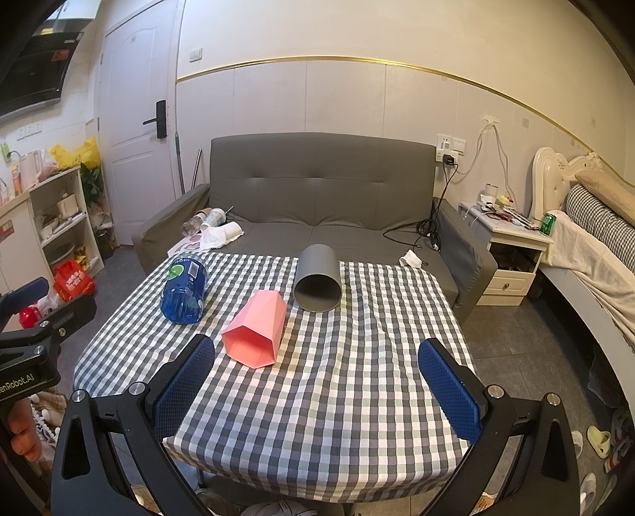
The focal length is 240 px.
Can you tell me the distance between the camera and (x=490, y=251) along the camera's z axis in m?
1.08

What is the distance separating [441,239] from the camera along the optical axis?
1.00 m

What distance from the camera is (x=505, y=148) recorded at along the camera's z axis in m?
0.98

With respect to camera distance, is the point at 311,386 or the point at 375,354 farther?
the point at 375,354

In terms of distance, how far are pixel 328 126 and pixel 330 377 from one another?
118.6 centimetres

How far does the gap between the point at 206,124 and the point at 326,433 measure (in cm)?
149.7

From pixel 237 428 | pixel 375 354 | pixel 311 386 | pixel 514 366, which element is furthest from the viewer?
pixel 514 366

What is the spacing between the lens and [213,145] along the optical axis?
1113 mm

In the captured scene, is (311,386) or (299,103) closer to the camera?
(311,386)

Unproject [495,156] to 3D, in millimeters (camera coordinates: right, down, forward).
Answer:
(1022, -633, 1029)

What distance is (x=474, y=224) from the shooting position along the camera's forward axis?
40.82 inches

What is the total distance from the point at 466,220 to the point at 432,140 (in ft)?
1.50

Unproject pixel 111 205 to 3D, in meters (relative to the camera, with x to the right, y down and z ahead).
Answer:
(-1.724, -0.511, 1.455)

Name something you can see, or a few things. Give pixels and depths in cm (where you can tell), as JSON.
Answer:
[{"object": "grey sofa", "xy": [318, 191], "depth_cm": 114.4}, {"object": "blue printed cup", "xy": [185, 291], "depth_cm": 30.3}, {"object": "pink faceted cup", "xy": [256, 328], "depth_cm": 26.0}, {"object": "checked tablecloth", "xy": [337, 397], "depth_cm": 24.7}, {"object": "nightstand", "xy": [512, 246]}, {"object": "grey cup", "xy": [318, 278]}]

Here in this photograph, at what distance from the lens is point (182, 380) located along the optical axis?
7.2cm

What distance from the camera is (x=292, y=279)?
438 mm

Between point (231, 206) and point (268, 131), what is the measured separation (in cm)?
44.8

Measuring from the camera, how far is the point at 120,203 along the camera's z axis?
1.44 meters
